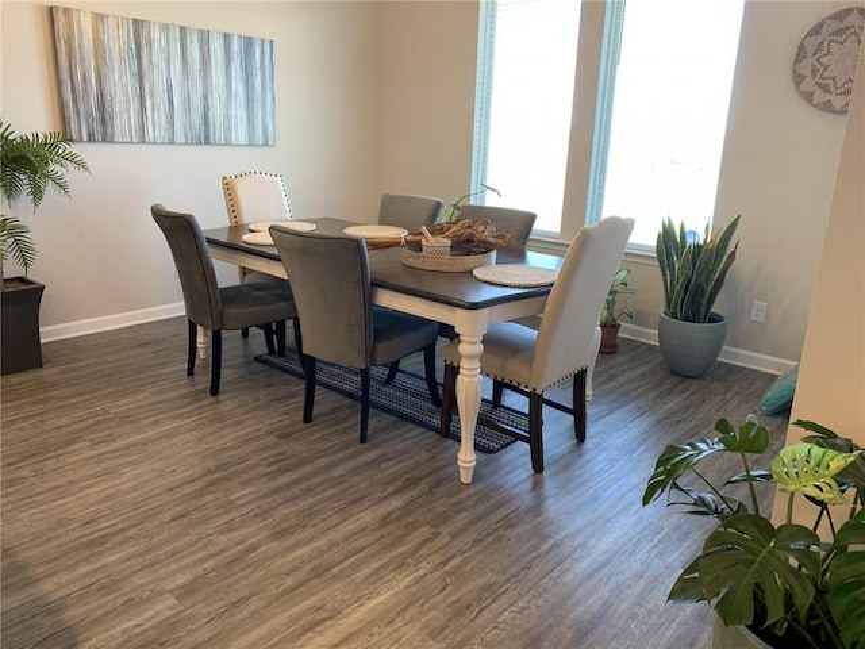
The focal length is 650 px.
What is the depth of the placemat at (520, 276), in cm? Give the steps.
Edges: (472, 272), (557, 277)
Real span ≈ 34.4 cm
Span in pixels = √((557 − 472)² + (277 − 272)²) = 85 px
Distance from the camera = focal length × real span / span in pixels = 650 × 34.4 / 85 = 263.1 cm
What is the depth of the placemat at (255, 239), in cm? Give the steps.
Edges: (241, 238), (272, 238)
Real span ≈ 15.3 cm
Span in pixels = 272 − 241 = 31 px
Distance from the camera = focal length × real span / span in pixels = 650 × 15.3 / 31 = 320.8 cm
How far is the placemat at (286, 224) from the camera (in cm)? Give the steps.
Edges: (248, 225), (316, 225)
Real span ≈ 37.8 cm
Span in pixels = 316 − 248 = 68 px
Distance from the camera = focal length × real span / span in pixels = 650 × 37.8 / 68 = 361.3 cm
